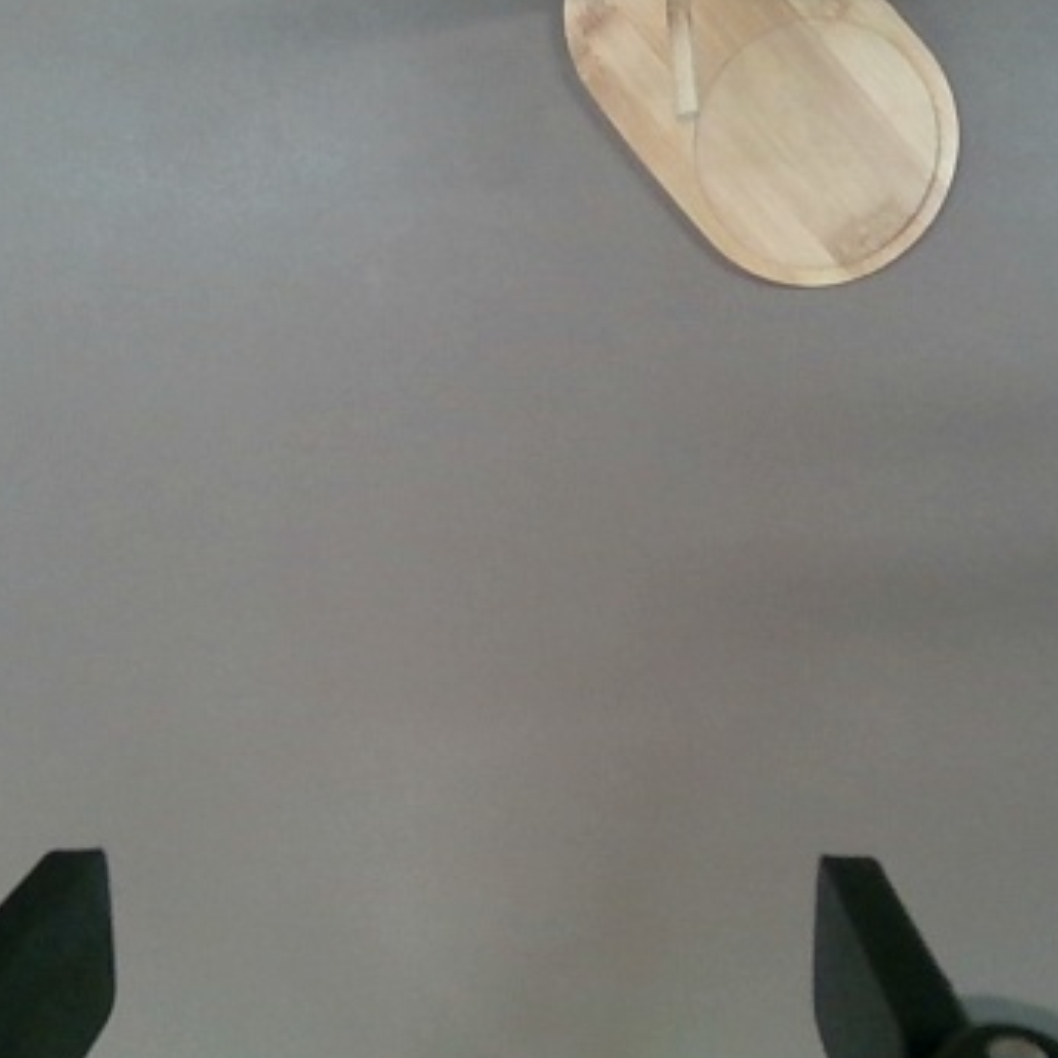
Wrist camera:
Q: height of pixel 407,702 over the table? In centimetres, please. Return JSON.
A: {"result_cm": 0.0}
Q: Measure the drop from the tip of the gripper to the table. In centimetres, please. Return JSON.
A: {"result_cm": 46.5}
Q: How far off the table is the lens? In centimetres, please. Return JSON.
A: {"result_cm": 61.6}
